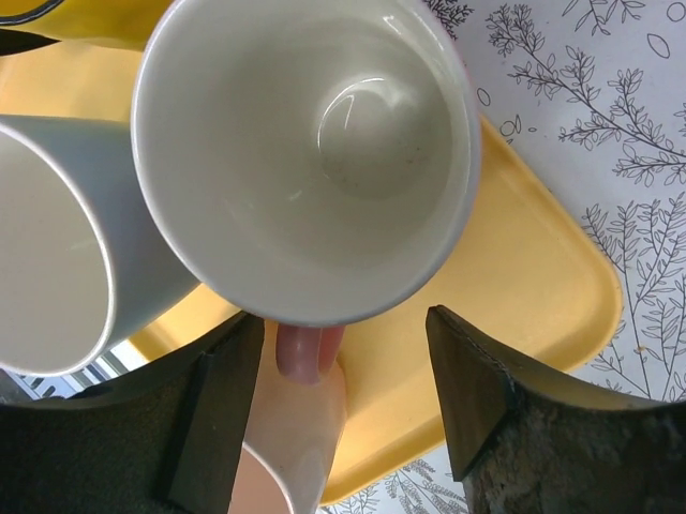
Prompt: Camera-to-point at [670, 174] range? (Unit: cm) No need to be exact.
Response: 17 centimeters from the camera.

Prompt: When you look at this photo, can you tell me which of the two, the point at [28, 75] or the point at [505, 154], is positioned farther away from the camera that took it?
Response: It would be the point at [28, 75].

Prompt: is the point at [245, 488] behind the point at [2, 169] depth-wise
Return a boolean.
Response: True

Prompt: If I drew a straight line from the point at [28, 75] to the point at [2, 169], how long would it be? (Unit: cm) No need to be exact.
Response: About 11 centimeters apart.

Prompt: Which is closer to the camera if you compare the point at [44, 109] and the point at [548, 263]?
Response: The point at [548, 263] is nearer.

Prompt: Please estimate how far the point at [505, 154] lies from the point at [44, 109]. (Unit: cm) No need to be exact.
Response: My estimate is 24 centimeters.

Prompt: Based on this photo, what's the distance between the point at [670, 174] and the point at [548, 263]? (Unit: cm) No need to be exact.
Response: About 6 centimeters apart.

